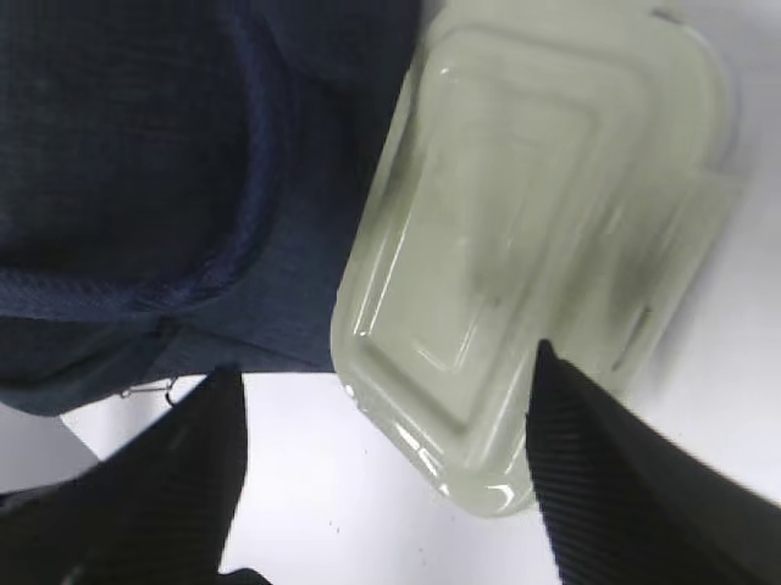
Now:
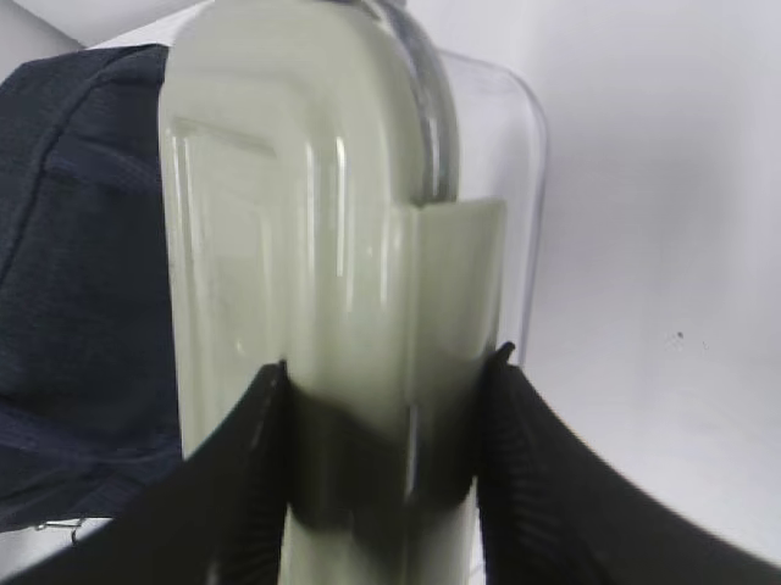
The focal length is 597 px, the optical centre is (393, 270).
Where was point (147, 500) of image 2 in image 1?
on the gripper
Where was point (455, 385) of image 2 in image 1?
moved
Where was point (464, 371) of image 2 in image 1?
moved
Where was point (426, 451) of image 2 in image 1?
moved
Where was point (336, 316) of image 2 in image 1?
moved
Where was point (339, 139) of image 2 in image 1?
moved
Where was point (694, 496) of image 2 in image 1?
out of view
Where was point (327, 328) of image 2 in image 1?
moved
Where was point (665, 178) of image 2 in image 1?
out of view
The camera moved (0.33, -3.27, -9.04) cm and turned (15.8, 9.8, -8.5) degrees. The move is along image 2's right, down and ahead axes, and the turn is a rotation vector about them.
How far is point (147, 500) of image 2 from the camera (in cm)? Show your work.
Same point in image 1: it moves with the camera, so can't triangulate
Estimated depth ~ 7.2 cm
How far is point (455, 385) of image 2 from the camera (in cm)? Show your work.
Same point in image 1: it moved, so can't triangulate
Estimated depth ~ 10.0 cm
